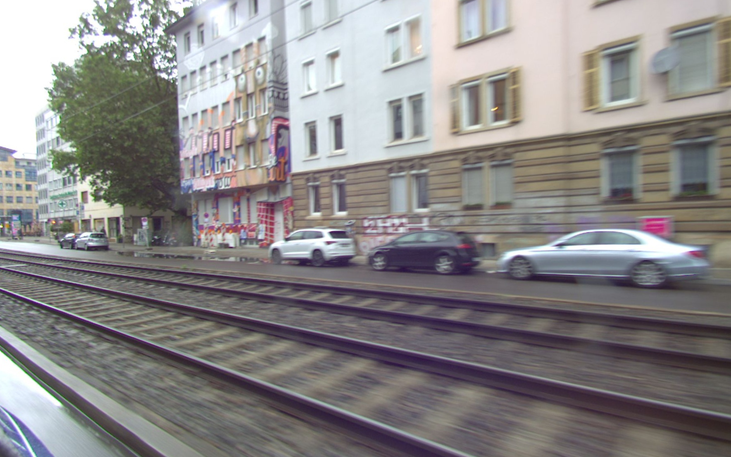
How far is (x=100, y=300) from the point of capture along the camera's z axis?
9279mm

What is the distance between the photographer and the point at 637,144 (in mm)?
13594

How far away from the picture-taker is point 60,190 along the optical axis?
60866 mm

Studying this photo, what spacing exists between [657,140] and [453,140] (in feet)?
22.2

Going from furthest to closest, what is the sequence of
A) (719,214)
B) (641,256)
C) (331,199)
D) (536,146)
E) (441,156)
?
(331,199) → (441,156) → (536,146) → (719,214) → (641,256)

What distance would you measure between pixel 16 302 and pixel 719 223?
60.5 feet

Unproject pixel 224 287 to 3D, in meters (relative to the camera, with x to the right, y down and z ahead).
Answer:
(-3.73, 1.51, 10.69)

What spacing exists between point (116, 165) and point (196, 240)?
860 cm

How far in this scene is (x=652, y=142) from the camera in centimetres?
1326

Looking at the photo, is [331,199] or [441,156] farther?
[331,199]

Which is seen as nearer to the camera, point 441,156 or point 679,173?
point 679,173

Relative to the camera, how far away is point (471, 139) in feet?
54.6

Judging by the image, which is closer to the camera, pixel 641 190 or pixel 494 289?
pixel 494 289

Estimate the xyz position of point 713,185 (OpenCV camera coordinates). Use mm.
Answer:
(10770, -1295, 13262)

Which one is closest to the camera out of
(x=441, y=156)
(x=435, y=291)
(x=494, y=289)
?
(x=435, y=291)

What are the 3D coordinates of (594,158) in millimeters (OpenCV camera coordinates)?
(7686, -2289, 14231)

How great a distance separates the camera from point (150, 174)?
116 ft

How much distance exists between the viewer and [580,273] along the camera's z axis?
10.9 metres

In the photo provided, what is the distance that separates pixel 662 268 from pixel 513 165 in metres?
6.84

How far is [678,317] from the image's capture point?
19.5 ft

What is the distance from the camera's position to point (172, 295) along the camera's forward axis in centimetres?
935

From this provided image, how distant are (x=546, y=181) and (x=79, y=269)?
19889 mm

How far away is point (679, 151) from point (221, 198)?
28065 mm
